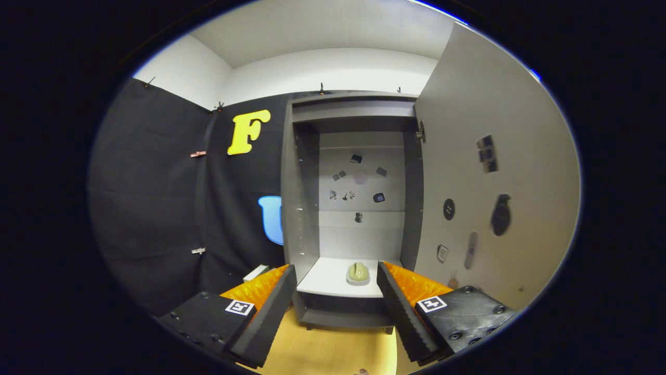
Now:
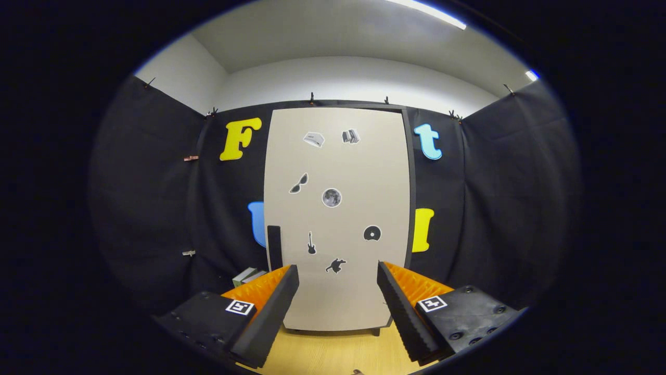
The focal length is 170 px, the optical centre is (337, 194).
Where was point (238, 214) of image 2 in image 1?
[249, 209]
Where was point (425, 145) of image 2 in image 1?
hidden
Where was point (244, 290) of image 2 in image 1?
on the gripper
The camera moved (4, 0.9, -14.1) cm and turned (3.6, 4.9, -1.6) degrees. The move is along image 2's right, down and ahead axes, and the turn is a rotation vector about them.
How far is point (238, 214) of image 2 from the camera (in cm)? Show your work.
Match in image 1: (249, 209)
Lens distortion: too large to triangulate
Depth ≈ 81.3 cm
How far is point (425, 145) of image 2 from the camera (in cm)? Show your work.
Match in image 1: hidden, so can't triangulate
Depth ≈ 81.1 cm
